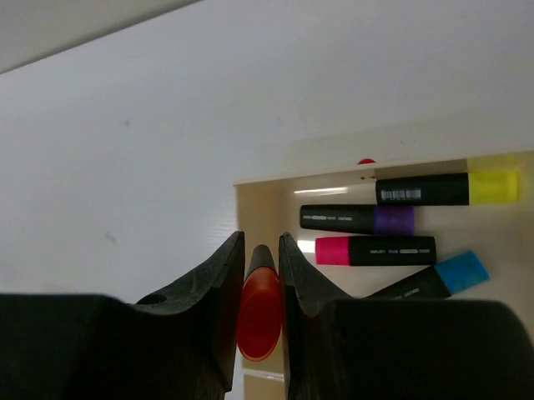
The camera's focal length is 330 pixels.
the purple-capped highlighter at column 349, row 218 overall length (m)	0.103
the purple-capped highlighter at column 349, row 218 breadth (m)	0.025
